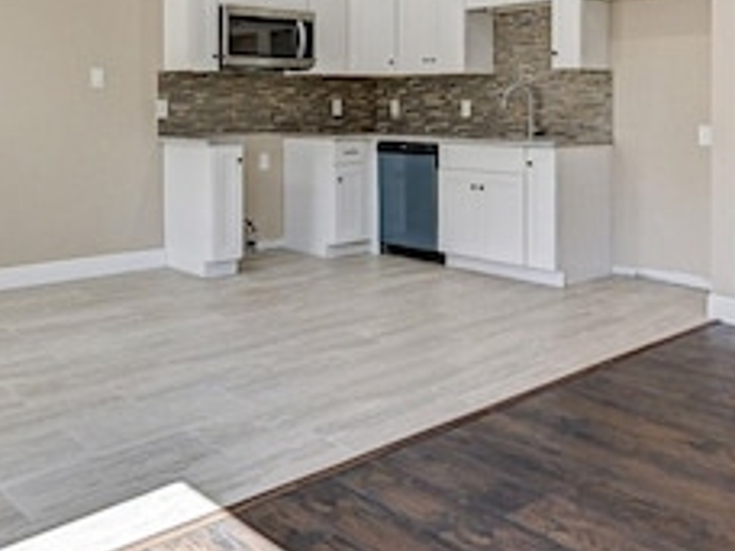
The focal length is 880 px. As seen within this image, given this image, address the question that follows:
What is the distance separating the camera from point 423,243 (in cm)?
627

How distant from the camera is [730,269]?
14.7 ft

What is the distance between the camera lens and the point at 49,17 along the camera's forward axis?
535 centimetres

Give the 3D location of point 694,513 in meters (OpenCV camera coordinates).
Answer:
(0.92, 0.65, 2.55)

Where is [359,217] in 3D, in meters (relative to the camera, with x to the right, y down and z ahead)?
(-0.04, -0.47, 6.53)

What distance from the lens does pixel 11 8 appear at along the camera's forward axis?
519cm

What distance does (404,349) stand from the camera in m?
4.14

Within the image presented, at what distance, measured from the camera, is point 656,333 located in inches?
172

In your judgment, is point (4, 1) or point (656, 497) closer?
point (656, 497)

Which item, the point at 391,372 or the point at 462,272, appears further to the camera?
the point at 462,272

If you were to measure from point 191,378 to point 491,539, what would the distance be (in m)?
1.70

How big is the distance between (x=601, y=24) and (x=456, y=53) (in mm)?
1106

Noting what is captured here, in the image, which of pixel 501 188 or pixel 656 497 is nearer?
pixel 656 497

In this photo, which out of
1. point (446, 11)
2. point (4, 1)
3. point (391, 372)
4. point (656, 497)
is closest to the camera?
point (656, 497)

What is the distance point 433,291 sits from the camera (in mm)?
5335

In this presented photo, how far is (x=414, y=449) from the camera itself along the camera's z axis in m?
3.02

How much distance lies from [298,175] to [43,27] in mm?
2081

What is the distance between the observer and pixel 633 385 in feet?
11.9

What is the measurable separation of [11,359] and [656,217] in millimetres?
3784

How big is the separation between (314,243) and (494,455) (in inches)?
149

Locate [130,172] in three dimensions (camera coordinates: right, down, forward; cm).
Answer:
(-155, -72, 587)

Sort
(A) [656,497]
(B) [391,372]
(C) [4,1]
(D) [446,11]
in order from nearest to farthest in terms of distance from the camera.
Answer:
(A) [656,497], (B) [391,372], (C) [4,1], (D) [446,11]

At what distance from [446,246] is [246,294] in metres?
1.52
